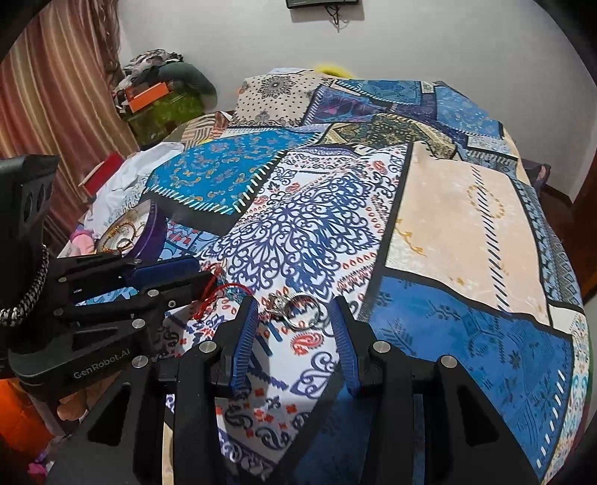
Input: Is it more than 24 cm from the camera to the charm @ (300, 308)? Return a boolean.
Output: False
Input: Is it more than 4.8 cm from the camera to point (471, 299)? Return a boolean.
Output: True
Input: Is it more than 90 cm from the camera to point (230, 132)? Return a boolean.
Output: False
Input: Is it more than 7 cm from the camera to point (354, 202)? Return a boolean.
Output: True
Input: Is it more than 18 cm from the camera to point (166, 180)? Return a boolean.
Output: True
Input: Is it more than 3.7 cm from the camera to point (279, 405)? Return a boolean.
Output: True
